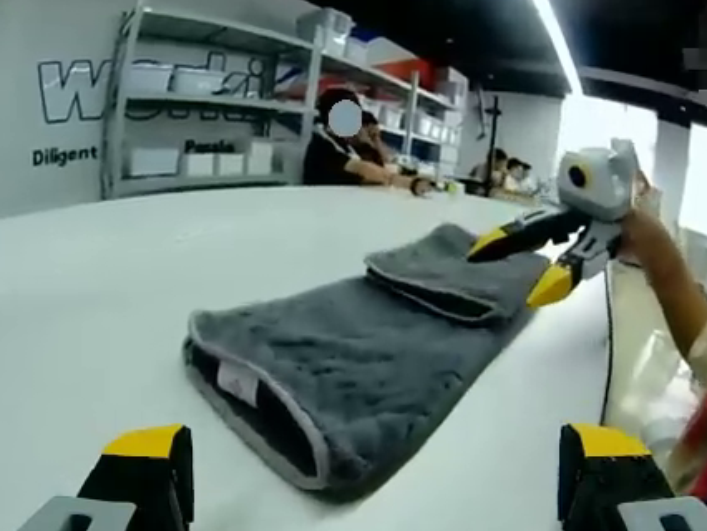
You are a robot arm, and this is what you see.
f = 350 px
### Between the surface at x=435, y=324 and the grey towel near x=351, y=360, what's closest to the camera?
The grey towel near x=351, y=360.

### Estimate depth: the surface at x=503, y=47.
3852 millimetres.

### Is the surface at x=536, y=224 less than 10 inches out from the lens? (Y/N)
N.

